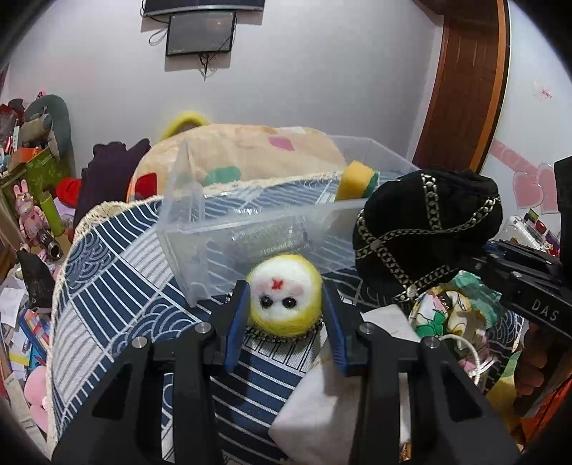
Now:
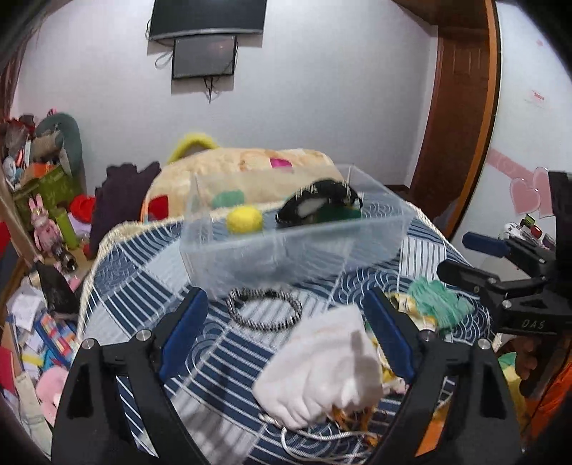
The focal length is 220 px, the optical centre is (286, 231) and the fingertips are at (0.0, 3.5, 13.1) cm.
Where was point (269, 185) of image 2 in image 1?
[268, 162]
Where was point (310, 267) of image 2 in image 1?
[328, 255]
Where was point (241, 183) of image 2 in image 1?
[236, 158]
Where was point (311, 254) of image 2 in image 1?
[331, 239]
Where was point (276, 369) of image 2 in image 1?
[309, 401]
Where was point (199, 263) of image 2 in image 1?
[185, 249]
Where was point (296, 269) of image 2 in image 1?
[311, 257]
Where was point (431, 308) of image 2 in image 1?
[480, 306]
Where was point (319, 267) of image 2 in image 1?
[340, 256]
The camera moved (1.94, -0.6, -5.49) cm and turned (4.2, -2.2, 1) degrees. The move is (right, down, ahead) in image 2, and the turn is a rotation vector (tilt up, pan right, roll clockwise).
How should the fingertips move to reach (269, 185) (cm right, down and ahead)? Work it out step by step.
Match in image 1: (268, 162)
Lens distortion: small
With the camera's turn undone = (268, 162) rotated by (-4.2, 2.2, -1) degrees = (276, 180)
Shift in x = 276 - 269 = 7 px, too small to triangulate
Depth ≈ 32.5 cm
Right of the camera = (x - centre x) × depth / focal length = (269 - 286) × 32.5 / 220 = -2.5 cm
Down from the camera = (y - centre y) × depth / focal length = (185 - 231) × 32.5 / 220 = -6.8 cm
Offset = (right, down, depth) - fingertips = (-2.5, -6.8, 32.5) - (0.0, 3.5, 13.1) = (-2.5, -10.3, 19.4) cm
Would the fingertips close on that exact spot? no
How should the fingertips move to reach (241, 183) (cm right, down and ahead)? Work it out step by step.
Match in image 1: (236, 158)
Lens distortion: too large to triangulate
Depth ≈ 30.7 cm
Right of the camera ≈ -6.5 cm
Down from the camera ≈ -6.9 cm
Offset = (right, down, depth) - fingertips = (-6.5, -6.9, 30.7) - (0.0, 3.5, 13.1) = (-6.5, -10.4, 17.6) cm
Would the fingertips close on that exact spot? no
